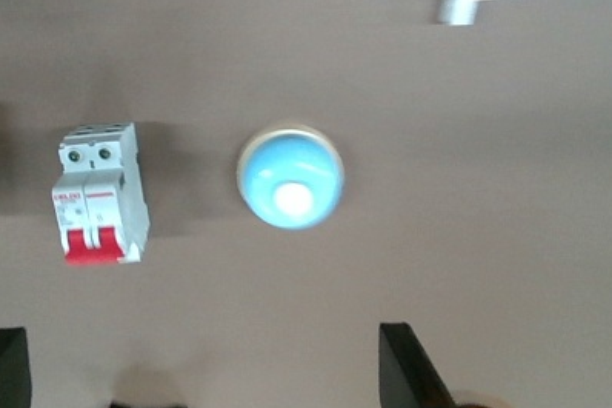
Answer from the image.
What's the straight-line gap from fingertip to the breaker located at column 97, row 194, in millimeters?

The gap is 173 mm.

